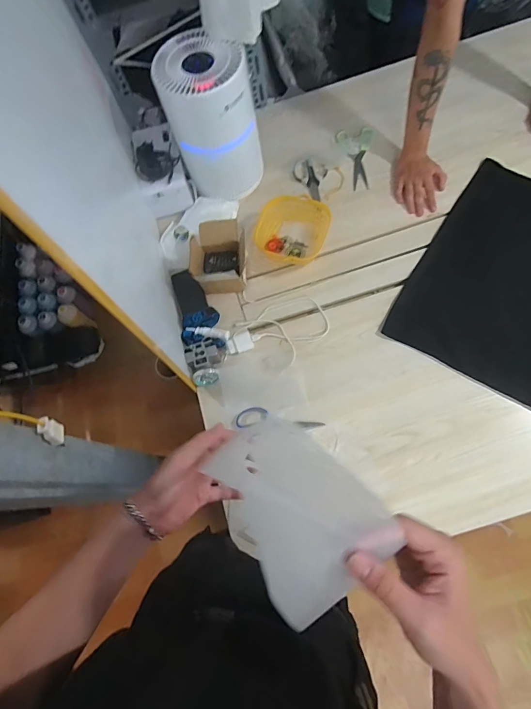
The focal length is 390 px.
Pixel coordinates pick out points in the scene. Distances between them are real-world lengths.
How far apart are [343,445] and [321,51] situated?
2.225 meters

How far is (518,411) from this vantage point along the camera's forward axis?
77.8 centimetres

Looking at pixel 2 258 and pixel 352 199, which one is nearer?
pixel 352 199

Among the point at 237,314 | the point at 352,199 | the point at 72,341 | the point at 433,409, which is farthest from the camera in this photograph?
the point at 72,341

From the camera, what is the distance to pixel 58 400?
165.6cm

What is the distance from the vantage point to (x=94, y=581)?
1.372 feet

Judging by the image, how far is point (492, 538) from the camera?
149.0 cm

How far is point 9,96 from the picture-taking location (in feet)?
1.968

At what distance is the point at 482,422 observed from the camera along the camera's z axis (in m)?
0.779

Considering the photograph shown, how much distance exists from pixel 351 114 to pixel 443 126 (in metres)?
0.313

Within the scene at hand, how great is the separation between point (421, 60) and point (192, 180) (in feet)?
1.942

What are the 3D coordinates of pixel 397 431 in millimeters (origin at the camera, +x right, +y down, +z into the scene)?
(275, 161, 809)

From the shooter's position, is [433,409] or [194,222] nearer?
[433,409]

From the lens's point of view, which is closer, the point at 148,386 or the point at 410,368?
the point at 410,368

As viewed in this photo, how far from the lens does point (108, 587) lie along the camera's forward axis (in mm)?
428

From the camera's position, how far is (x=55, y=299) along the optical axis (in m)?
1.681

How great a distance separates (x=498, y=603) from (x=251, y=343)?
1.397 metres

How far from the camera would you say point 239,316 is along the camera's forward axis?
933mm

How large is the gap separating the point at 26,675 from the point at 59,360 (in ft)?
5.462

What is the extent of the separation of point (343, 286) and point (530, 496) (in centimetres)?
58.8

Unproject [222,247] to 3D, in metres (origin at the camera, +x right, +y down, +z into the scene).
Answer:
(-0.103, -0.256, 0.922)

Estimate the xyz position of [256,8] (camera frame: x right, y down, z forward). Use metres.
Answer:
(-0.018, -0.688, 0.770)

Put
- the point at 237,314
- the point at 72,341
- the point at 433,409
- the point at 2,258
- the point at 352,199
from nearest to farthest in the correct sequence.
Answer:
the point at 433,409 < the point at 237,314 < the point at 352,199 < the point at 2,258 < the point at 72,341
